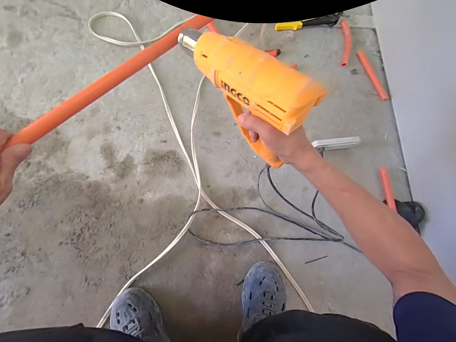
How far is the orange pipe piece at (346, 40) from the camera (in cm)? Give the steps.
Endpoints: (345, 19), (346, 66)
Physical size: about 19.1 cm
Size in the image = sqrt((346 - 345)^2 + (66 - 19)^2) = 47 px
Focal length: about 200 px
Depth = focal length * physical size / size in the image = 200 * 19.1 / 47 = 81.3 cm
